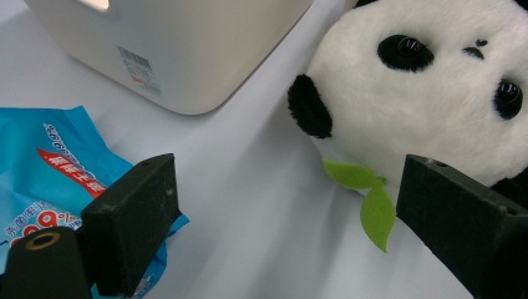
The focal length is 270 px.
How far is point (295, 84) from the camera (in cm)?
16.0
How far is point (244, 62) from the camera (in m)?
0.21
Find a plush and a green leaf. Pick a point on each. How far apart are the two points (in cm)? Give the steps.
Plush: pixel (410, 87), depth: about 12.4 cm
Green leaf: pixel (379, 209), depth: about 14.0 cm
Gap across the image: about 6.0 cm
Depth gap = 14.0 - 12.4 = 1.6 cm
Straight-line distance = sqrt(gap across the image^2 + depth gap^2) = sqrt(6.0^2 + 1.6^2) = 6.2 cm
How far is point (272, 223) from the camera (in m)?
0.18
